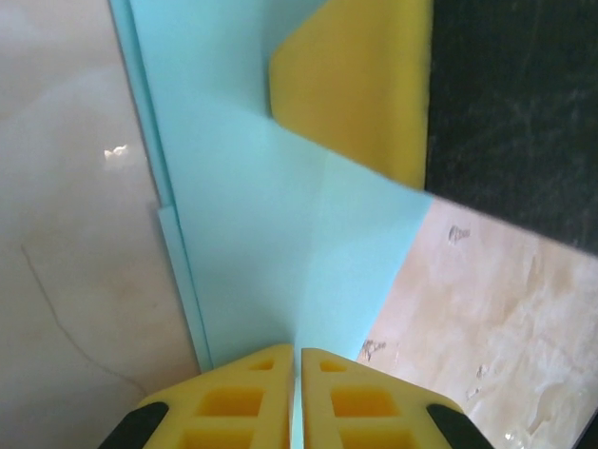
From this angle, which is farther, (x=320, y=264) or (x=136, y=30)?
(x=320, y=264)

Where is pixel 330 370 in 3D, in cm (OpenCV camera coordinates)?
(0.7, 3.2, 8.0)

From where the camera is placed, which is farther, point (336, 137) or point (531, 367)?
point (531, 367)

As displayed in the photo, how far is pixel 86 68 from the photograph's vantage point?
6.0cm

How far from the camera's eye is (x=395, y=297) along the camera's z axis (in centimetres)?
11.9

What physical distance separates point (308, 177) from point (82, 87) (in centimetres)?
5.0

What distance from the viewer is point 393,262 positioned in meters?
0.115

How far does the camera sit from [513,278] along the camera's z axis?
0.169m

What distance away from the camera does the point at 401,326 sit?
0.403 ft

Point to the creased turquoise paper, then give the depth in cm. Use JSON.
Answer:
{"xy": [273, 244], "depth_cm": 8.8}

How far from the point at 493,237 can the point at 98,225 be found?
0.473 ft

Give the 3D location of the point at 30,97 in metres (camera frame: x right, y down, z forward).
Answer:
(-0.041, -0.019, 0.057)

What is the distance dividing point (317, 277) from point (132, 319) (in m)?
0.045

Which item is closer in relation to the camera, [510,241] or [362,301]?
[362,301]

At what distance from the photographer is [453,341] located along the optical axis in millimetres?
145

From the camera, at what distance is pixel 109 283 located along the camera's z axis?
0.067 metres

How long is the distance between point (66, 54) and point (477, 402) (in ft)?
0.628

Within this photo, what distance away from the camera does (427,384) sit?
0.452ft
